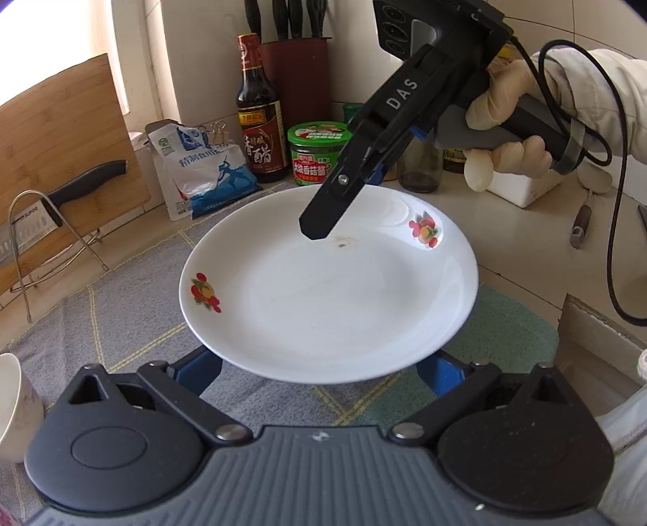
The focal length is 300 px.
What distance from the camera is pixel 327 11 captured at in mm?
377

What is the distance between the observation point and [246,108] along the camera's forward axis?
38.7 centimetres

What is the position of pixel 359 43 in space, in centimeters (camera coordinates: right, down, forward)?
(5.9, -36.3, 38.2)

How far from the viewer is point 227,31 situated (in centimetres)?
38.5

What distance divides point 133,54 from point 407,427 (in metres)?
0.623

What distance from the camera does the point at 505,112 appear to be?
5.46 inches

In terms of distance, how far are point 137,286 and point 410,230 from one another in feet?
0.923

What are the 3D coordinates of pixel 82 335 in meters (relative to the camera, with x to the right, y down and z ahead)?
(-0.247, 0.066, 0.235)

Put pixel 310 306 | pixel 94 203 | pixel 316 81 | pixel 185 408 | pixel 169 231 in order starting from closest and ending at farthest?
1. pixel 185 408
2. pixel 310 306
3. pixel 94 203
4. pixel 169 231
5. pixel 316 81

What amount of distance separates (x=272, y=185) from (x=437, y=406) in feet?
1.448

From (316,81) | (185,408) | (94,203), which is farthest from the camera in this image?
(316,81)

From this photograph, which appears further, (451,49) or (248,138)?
(248,138)

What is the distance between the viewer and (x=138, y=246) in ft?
1.170

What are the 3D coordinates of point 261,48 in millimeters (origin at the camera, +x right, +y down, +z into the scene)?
(-94, -343, 370)

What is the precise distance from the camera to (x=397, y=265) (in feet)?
0.619

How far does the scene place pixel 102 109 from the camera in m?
0.281

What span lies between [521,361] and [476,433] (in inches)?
7.18

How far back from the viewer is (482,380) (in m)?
0.078

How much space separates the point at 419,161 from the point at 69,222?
0.473m

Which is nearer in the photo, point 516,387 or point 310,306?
point 516,387

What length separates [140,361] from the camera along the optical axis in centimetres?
21.1

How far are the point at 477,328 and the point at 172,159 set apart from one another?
0.424 meters

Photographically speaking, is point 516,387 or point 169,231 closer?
point 516,387
